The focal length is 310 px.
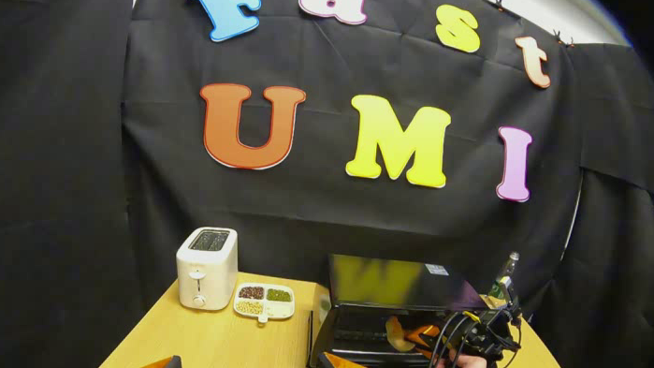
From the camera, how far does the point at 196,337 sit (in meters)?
0.475

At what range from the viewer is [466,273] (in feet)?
3.038

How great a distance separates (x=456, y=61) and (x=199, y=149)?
90.7 centimetres

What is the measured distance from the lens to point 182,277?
22.01 inches

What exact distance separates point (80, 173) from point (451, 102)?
1.104 meters

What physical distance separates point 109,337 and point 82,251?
0.357 meters

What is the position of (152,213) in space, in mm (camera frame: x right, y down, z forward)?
(-542, 92, 819)

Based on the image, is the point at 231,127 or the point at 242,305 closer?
the point at 242,305

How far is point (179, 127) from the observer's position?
79.9 centimetres

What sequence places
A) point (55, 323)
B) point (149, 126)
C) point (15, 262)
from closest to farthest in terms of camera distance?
point (15, 262) < point (55, 323) < point (149, 126)

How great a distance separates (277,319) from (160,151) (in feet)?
2.071

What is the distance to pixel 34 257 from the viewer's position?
425 mm

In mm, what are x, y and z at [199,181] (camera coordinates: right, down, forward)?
(-373, -18, 830)

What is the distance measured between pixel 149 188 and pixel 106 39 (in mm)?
557

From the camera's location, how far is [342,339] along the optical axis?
49.3 cm

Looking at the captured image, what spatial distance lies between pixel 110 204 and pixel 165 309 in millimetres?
390

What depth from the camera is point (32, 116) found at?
412 mm

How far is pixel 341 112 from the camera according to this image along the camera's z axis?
0.871 m

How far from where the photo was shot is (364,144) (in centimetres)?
88.4

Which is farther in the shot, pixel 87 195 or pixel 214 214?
pixel 214 214

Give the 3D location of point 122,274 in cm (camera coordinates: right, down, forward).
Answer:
(-62.0, 30.0, 71.4)

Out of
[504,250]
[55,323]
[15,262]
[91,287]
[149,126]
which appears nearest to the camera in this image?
[15,262]
